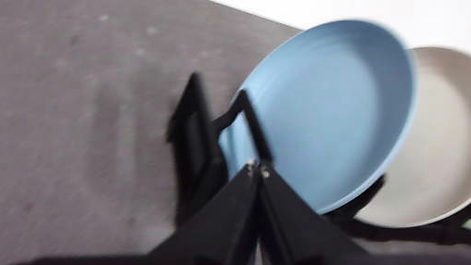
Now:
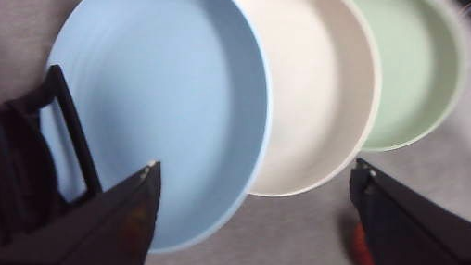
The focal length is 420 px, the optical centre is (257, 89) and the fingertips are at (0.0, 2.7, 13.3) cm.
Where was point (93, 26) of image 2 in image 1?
[269, 78]
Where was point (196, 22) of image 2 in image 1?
[353, 65]
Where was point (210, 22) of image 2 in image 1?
[366, 62]
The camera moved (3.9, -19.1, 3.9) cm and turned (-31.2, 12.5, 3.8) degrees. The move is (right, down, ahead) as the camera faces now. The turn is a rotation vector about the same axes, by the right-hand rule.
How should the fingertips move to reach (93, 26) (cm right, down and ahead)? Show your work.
Same point in image 1: (269, 78)
Lens distortion: small
Corrected for the turn = (269, 78) rotated by (31.2, -12.5, -3.8) degrees = (157, -182)
Shift in y = -182 - 26 = -208 px
Pixels from centre = -182 - 89 = -271 px
Depth = (focal length * move down - pixels from centre * move ahead) / shift = (420 * (-19.1) - (-271) * 3.9) / (-208) = (-8022 - (-1056.9)) / (-208) = -6965.1 / (-208) = 33.5 cm
Right of the camera = (x - centre x) * depth / focal length = (93 - 257) * 33.5 / 420 = -13.1 cm
Down from the camera = (y - centre y) * depth / focal length = (26 - 89) * 33.5 / 420 = -5.0 cm
From the fingertips = (right, down, depth) - fingertips = (-13.1, -5.0, 33.5) - (0.0, 2.7, 13.3) = (-13.1, -7.7, 20.2) cm
Between the fingers? no
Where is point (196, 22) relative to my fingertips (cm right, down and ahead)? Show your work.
Same point in image 1: (353, 65)
Lens distortion: small
Corrected for the turn = (353, 65) rotated by (31.2, -12.5, -3.8) degrees = (257, -200)
Shift in y = -200 - 22 = -222 px
Pixels from centre = -200 - 89 = -289 px
Depth = (focal length * move down - pixels from centre * move ahead) / shift = (420 * (-19.1) - (-289) * 3.9) / (-222) = (-8022 - (-1127.1)) / (-222) = -6894.9 / (-222) = 31.1 cm
Right of the camera = (x - centre x) * depth / focal length = (196 - 257) * 31.1 / 420 = -4.5 cm
Down from the camera = (y - centre y) * depth / focal length = (22 - 89) * 31.1 / 420 = -5.0 cm
From the fingertips = (right, down, depth) - fingertips = (-4.5, -5.0, 31.1) - (0.0, 2.7, 13.3) = (-4.5, -7.7, 17.8) cm
Between the fingers? no
